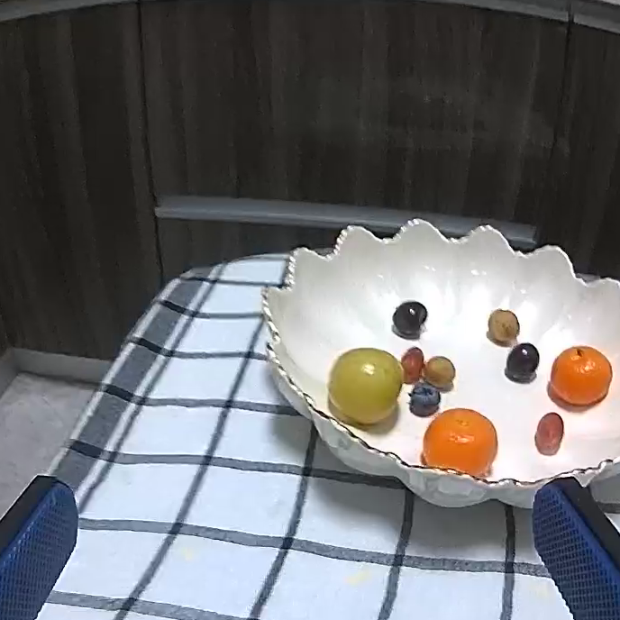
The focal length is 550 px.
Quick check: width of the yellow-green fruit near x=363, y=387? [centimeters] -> 4.5 cm
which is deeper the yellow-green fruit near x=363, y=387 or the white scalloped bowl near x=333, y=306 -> The white scalloped bowl
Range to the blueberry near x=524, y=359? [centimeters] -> 38.4 cm
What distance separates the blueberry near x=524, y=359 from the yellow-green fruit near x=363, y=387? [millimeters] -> 137 mm
